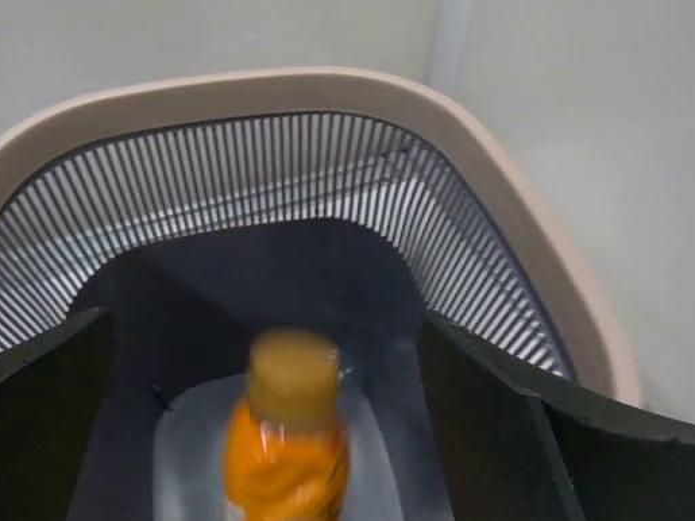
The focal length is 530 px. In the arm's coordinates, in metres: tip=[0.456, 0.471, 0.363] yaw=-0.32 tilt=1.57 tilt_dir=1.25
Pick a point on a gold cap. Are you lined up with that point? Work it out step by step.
Gold cap: pixel (293, 362)
Where the gripper would land if it went straight down: (274, 495)
Error right in the picture ≈ 0.010 m
Error up in the picture ≈ 0.052 m
Picture right, in the arm's axes = (cos(yaw), sin(yaw)) = (cos(-0.32), sin(-0.32)) = (0.949, -0.315)
Picture up, in the arm's axes = (-sin(yaw), cos(yaw)) = (0.315, 0.949)
Move = error right × picture right + error up × picture up = 0.010 × (0.949, -0.315) + 0.052 × (0.315, 0.949) = (0.026, 0.046) m
Target = tip + move = (0.456, 0.471) + (0.026, 0.046) = (0.482, 0.517) m
Distance to move = √(0.026² + 0.046²) = 0.053 m
Lined up (within 0.02 m)? 0.053 ≥ 0.02, so no
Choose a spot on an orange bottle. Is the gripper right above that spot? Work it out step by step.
Orange bottle: pixel (288, 456)
Where the gripper would land if it went straight down: (274, 495)
Error right in the picture ≈ 0.008 m
Error up in the picture ≈ 0.015 m
Picture right, in the arm's axes = (cos(yaw), sin(yaw)) = (cos(-0.32), sin(-0.32)) = (0.949, -0.315)
Picture up, in the arm's axes = (-sin(yaw), cos(yaw)) = (0.315, 0.949)
Move = error right × picture right + error up × picture up = 0.008 × (0.949, -0.315) + 0.015 × (0.315, 0.949) = (0.012, 0.012) m
Target = tip + move = (0.456, 0.471) + (0.012, 0.012) = (0.468, 0.483) m
Distance to move = √(0.012² + 0.012²) = 0.017 m
Lined up (within 0.02 m)? 0.017 < 0.02, so yes
